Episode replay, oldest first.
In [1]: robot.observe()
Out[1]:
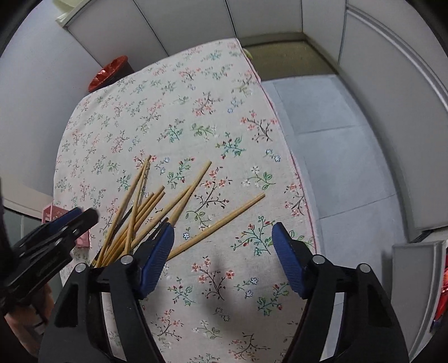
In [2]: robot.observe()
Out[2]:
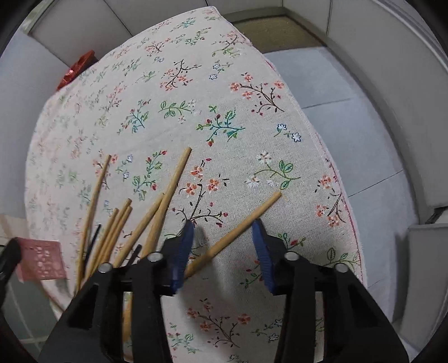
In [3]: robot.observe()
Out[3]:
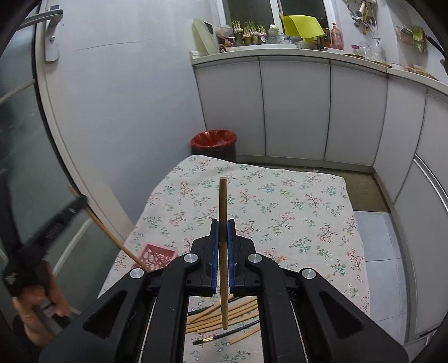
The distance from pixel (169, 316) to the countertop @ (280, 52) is 1015 millimetres.
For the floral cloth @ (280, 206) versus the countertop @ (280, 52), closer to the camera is the floral cloth.
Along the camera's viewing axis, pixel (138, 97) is 561 millimetres out.
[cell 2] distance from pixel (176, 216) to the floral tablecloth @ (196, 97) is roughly 118 millimetres
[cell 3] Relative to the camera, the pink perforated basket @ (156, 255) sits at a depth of 306 millimetres.
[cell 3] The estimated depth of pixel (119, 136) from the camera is 510 millimetres.
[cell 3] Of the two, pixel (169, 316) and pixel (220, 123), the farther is pixel (220, 123).
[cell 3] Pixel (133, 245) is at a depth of 398 millimetres.
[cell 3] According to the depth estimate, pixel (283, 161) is 1089 millimetres from the camera.
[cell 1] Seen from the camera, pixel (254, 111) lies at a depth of 243 millimetres.
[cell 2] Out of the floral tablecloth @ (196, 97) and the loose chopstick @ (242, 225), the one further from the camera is the floral tablecloth.
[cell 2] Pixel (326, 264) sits 100 millimetres from the camera.
